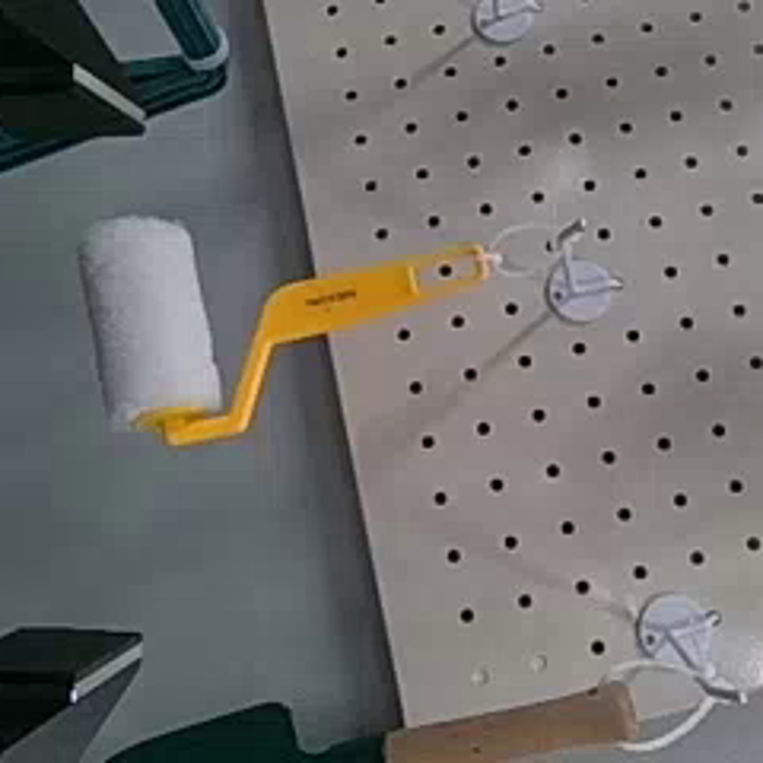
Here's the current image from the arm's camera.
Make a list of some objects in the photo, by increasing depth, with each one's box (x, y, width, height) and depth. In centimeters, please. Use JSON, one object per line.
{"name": "yellow paint roller", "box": [79, 216, 414, 229], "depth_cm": 25.3}
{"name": "white pegboard hook", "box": [636, 595, 108, 108], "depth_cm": 32.8}
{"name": "white pegboard hook", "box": [544, 219, 79, 105], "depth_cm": 36.1}

